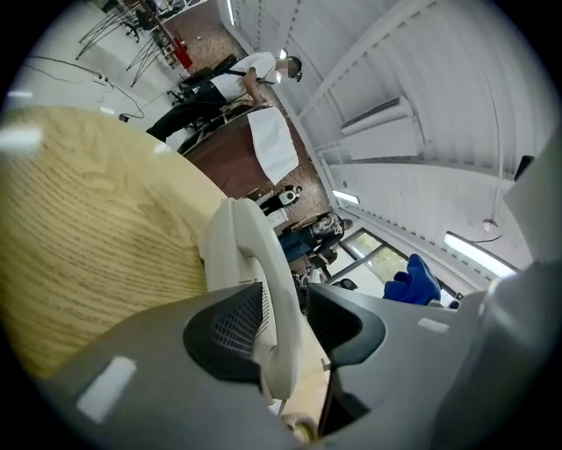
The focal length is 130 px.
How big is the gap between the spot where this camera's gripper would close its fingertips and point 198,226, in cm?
14.6

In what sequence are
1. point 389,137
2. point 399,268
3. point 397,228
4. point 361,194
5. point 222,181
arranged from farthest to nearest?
1. point 361,194
2. point 397,228
3. point 399,268
4. point 389,137
5. point 222,181

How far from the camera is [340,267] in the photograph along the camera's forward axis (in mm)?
3004

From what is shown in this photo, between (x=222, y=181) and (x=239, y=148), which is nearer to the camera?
(x=239, y=148)

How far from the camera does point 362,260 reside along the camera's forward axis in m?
2.79

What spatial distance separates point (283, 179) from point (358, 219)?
2635mm

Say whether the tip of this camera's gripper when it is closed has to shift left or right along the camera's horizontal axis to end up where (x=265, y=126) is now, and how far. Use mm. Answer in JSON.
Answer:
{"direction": "left", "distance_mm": 98}

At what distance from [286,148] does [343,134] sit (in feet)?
9.31

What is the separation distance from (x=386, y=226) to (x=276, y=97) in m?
4.86

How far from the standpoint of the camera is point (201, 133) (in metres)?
1.18

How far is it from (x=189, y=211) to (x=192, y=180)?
0.08m

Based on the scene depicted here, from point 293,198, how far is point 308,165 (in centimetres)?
140.1

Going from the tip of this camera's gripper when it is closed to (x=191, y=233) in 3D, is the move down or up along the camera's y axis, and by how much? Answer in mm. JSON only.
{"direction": "up", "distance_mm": 37}

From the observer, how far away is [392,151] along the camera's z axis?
145.7cm

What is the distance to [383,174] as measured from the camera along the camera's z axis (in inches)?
87.61

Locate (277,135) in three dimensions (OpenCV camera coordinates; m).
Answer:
(-0.026, -0.460, 0.649)

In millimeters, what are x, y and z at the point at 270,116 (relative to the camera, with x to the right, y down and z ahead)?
(-67, -545, 590)

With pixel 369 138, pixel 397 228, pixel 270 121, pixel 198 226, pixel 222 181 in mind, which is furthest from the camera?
pixel 397 228

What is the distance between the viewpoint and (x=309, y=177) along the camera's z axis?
4.26 m

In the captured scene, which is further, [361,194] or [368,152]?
[361,194]

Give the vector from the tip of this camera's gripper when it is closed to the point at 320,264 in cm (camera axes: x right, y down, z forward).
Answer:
(94.8, 106.6, 305.1)

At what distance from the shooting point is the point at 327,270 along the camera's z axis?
3.13 meters

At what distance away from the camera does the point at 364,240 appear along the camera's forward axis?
10.812ft

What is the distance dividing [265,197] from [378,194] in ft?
10.14

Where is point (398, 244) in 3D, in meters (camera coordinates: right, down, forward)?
(2.556, 0.542, 2.373)

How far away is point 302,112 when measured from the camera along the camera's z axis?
326.7 centimetres

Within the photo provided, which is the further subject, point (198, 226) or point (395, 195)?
point (395, 195)
